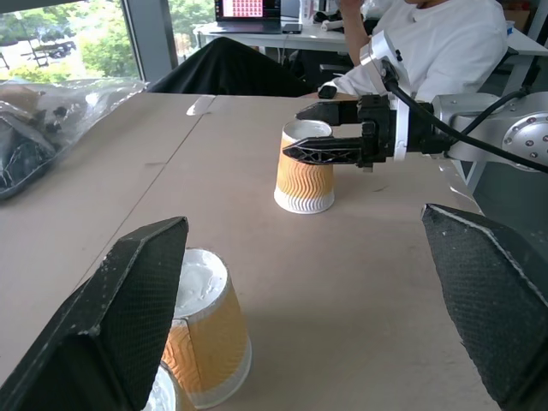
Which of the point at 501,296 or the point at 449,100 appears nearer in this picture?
the point at 501,296

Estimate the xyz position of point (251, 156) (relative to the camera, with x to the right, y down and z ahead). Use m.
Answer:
(-0.032, -0.077, 0.493)

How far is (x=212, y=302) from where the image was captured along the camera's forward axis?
7.40 inches

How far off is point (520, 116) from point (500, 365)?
28.0 centimetres

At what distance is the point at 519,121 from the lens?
0.896ft

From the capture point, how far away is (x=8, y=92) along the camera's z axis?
0.462 meters

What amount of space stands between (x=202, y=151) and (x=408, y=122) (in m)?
0.309

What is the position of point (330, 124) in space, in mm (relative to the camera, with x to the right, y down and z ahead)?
(63, -92, 368)

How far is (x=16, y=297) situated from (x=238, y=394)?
21.7cm

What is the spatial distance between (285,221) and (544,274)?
1.031ft

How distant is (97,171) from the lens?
18.25 inches

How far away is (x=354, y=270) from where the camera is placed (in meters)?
0.317

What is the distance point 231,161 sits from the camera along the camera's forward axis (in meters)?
0.482

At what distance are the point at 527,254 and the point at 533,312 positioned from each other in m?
0.012

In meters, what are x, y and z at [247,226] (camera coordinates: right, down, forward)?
(-0.028, 0.019, 0.368)

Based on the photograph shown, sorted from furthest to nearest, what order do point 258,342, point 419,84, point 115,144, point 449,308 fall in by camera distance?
point 419,84 > point 115,144 > point 258,342 > point 449,308

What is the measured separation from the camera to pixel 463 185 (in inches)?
16.93

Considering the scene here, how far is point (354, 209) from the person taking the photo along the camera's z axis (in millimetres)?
389

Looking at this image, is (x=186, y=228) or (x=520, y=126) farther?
(x=520, y=126)

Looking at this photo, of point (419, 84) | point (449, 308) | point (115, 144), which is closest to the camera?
point (449, 308)

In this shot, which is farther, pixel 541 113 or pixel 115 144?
pixel 115 144

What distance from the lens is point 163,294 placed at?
3.17 inches

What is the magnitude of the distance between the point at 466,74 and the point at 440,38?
12.1 cm
